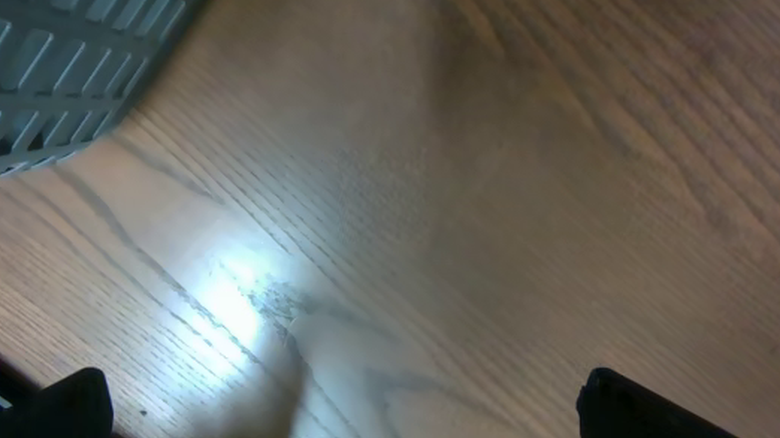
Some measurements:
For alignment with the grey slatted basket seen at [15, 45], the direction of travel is left.
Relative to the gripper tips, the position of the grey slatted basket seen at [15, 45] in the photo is higher.
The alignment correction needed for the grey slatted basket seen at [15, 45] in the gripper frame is 11 centimetres left and 6 centimetres up.
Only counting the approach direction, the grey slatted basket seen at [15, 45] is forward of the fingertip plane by 11 centimetres.
